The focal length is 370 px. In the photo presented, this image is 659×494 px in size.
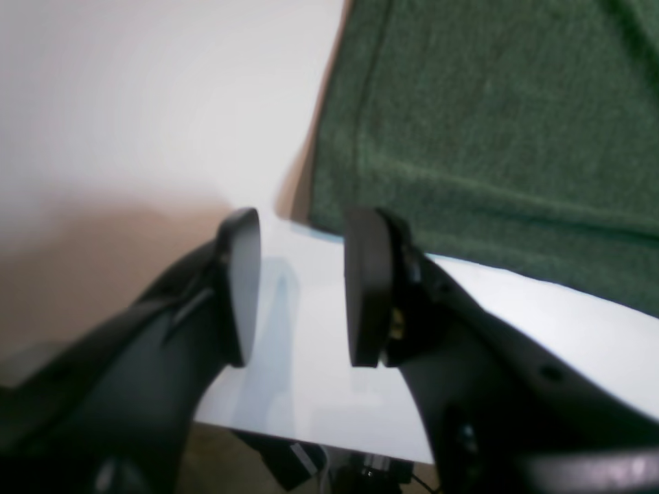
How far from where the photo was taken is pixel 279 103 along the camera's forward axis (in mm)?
164

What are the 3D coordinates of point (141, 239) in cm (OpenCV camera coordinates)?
(-8.0, -0.3, 15.4)

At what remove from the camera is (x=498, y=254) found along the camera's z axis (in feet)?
0.558

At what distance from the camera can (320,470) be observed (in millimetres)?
159

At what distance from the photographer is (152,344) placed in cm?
6.6

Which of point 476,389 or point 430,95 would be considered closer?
point 476,389

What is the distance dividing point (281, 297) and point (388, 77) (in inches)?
4.26

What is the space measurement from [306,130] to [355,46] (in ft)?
0.142

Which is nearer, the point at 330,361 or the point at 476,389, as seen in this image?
the point at 476,389

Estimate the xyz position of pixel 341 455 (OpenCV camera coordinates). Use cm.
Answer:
(0.5, 9.0, 16.0)

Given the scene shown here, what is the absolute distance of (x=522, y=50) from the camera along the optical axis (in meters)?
0.174

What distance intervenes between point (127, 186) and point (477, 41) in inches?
6.59

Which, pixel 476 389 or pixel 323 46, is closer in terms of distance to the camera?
pixel 476 389

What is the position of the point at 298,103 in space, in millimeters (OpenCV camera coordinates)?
(-14, -63, 165)

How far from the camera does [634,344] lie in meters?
0.179

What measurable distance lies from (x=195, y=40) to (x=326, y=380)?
0.159 meters

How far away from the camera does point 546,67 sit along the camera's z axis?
176 millimetres

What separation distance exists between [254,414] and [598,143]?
0.198 m

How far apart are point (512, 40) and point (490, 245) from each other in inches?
3.72

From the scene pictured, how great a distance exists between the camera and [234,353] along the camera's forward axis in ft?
0.313

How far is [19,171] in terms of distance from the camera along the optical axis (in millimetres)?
149
